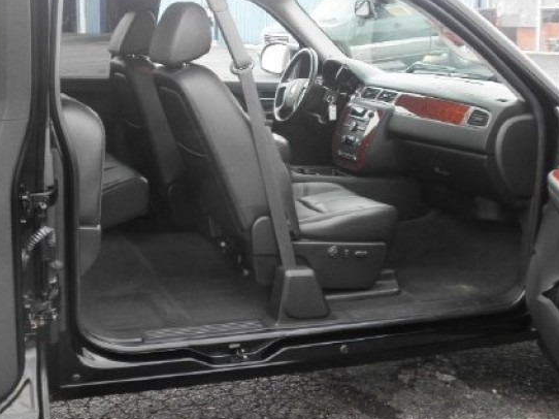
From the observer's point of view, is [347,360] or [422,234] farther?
[422,234]

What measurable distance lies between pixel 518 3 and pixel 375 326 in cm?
1686

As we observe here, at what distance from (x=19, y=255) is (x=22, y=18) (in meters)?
0.59

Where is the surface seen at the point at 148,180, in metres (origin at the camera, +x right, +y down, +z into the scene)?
(-0.58, -0.13, 3.69)

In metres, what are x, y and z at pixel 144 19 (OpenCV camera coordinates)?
(-0.56, -0.79, 3.43)

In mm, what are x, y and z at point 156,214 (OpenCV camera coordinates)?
(-560, 21, 3792)

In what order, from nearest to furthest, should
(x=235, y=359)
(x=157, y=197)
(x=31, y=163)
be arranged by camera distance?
1. (x=31, y=163)
2. (x=235, y=359)
3. (x=157, y=197)

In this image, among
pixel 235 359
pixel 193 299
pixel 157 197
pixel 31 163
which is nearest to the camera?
pixel 31 163

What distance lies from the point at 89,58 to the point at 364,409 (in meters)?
1.94

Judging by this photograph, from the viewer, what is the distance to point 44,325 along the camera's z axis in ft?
7.51

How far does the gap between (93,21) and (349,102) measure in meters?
1.39

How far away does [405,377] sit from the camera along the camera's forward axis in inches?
131

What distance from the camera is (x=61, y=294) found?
2.34 meters

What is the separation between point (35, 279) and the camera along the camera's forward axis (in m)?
2.22

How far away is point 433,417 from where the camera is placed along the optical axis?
3.05 metres

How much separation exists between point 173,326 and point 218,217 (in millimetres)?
476

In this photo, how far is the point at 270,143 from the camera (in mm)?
2819

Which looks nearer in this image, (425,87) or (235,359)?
(235,359)

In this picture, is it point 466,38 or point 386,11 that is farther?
point 386,11

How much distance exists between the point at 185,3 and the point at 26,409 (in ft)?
4.65

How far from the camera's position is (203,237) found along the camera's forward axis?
11.9 feet

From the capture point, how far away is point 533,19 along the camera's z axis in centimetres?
1776

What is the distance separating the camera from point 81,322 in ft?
7.96
